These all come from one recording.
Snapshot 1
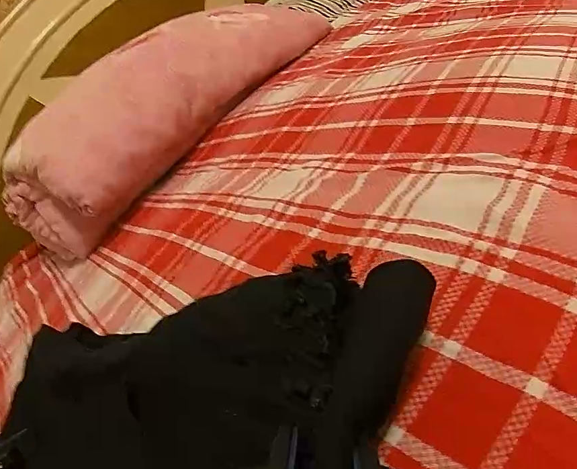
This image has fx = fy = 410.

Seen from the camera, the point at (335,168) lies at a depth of 30.1 cm.
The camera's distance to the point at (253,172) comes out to 38.3 cm.
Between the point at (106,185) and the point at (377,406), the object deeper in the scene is the point at (106,185).
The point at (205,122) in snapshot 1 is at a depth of 58.2 cm.
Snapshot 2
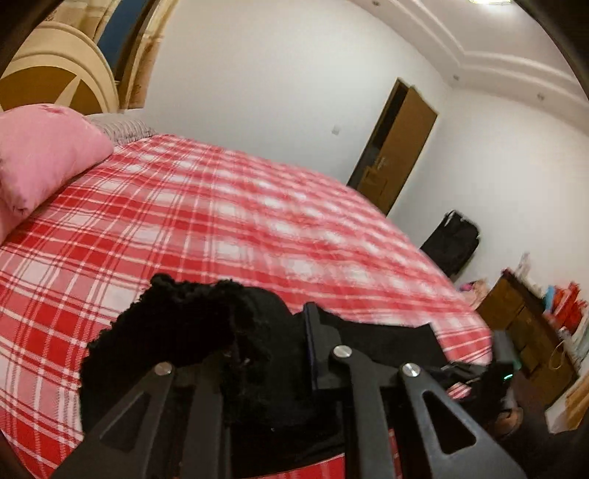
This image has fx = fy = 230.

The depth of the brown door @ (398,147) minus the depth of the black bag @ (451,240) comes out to 32.1 cm.
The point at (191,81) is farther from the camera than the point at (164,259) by 115.8 cm.
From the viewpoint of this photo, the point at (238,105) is 178.4 cm away.
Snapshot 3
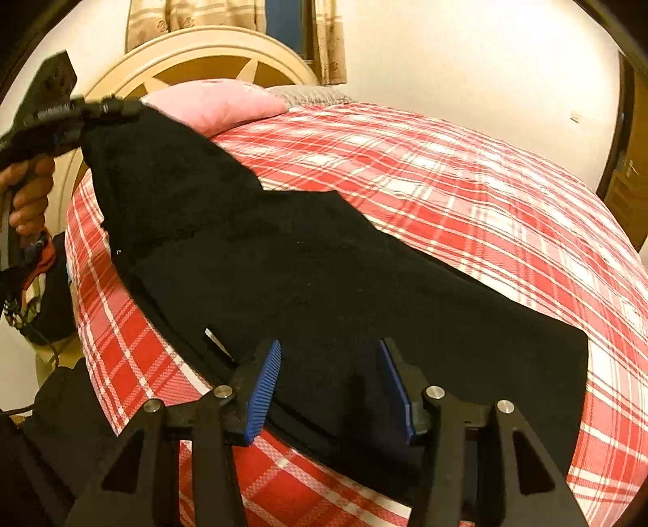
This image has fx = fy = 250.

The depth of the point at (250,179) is 26.8 cm.
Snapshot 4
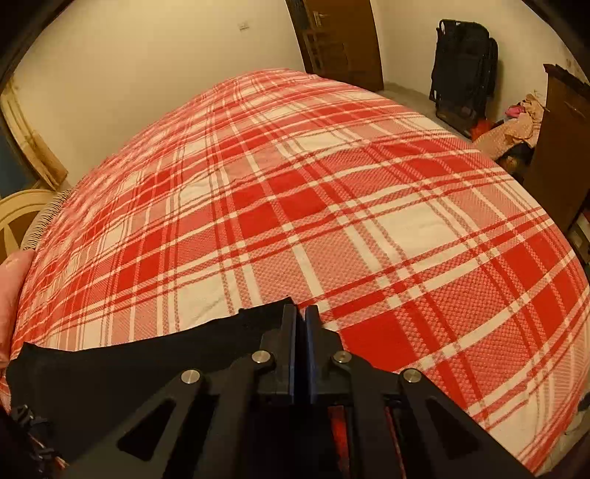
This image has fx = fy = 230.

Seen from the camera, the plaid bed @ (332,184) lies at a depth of 19.8 cm.
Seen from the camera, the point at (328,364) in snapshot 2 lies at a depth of 7.5 cm.
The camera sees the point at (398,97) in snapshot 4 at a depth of 172.0 cm.
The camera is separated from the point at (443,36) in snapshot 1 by 41.6 cm.
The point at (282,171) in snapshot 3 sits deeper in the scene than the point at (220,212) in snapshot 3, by 14.0 cm.
